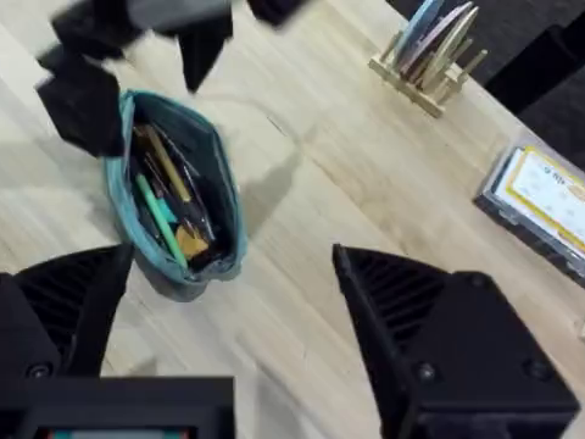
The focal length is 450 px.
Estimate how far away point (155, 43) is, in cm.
59.2
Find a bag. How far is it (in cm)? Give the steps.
Location: (180, 122)
Edges: (142, 91), (200, 284)
Size in pixels = √((200 - 142)² + (284 - 91)²) = 202 px
True size ≈ 20.4 cm
Depth = focal length · true size / size in pixels = 450 · 20.4 / 202 = 45.4 cm
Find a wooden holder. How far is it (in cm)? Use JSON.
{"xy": [430, 92], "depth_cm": 63.5}
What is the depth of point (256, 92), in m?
0.594
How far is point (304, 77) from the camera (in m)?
0.619
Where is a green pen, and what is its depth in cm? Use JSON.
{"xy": [143, 183], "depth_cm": 47.5}
